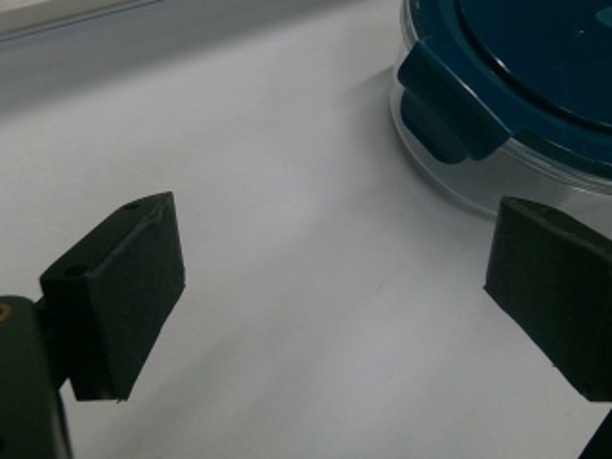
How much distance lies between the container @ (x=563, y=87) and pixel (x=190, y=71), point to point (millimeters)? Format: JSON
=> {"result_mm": 168}
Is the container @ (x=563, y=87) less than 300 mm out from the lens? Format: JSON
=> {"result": true}
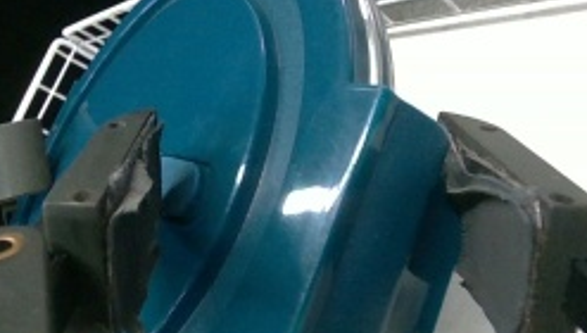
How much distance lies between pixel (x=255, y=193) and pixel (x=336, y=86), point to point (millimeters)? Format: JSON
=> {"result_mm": 23}
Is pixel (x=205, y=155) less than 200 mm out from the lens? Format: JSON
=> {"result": true}
